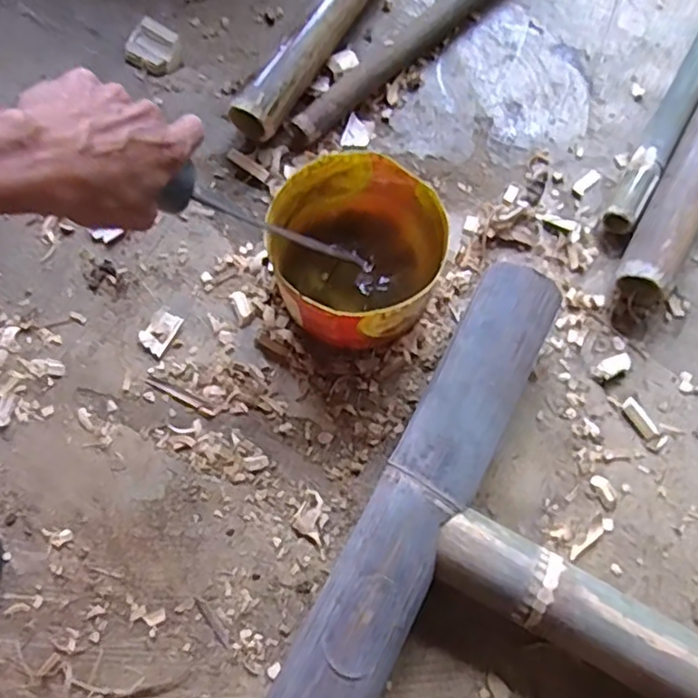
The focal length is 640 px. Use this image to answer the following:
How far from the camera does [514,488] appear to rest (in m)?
0.54

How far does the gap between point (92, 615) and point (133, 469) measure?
11.7 cm

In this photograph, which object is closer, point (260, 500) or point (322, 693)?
point (322, 693)

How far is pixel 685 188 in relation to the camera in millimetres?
578

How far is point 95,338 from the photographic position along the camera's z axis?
1.915 ft

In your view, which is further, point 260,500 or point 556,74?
point 556,74

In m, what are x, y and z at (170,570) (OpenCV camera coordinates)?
(-0.144, 0.179, 0.521)

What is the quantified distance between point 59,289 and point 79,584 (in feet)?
0.86

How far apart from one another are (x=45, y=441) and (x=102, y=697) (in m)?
0.21

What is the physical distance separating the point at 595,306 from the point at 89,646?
516 millimetres

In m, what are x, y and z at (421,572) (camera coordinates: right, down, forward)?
(0.052, 0.161, 0.463)

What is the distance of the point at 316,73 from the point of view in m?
0.64

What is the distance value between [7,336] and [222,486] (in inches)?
9.47

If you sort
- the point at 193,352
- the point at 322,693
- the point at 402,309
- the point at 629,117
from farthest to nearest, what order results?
the point at 629,117 → the point at 193,352 → the point at 402,309 → the point at 322,693

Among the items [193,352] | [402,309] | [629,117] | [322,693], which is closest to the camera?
[322,693]

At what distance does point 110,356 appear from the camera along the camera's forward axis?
58.0 cm

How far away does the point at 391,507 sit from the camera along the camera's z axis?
0.47 metres

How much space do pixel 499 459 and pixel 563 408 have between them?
0.242 feet

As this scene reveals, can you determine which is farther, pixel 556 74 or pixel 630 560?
pixel 556 74

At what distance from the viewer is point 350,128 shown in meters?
0.64

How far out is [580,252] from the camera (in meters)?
0.60

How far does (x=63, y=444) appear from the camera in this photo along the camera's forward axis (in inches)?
21.66

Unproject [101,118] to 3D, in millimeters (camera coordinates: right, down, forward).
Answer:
(-126, -117, 327)
